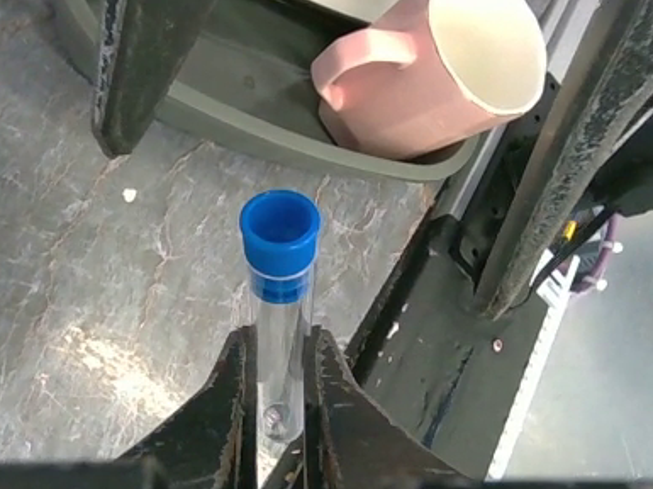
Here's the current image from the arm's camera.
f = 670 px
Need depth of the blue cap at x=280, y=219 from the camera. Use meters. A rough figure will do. 0.11m.
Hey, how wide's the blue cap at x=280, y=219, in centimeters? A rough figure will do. 1cm.
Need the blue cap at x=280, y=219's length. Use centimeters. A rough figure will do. 2cm.
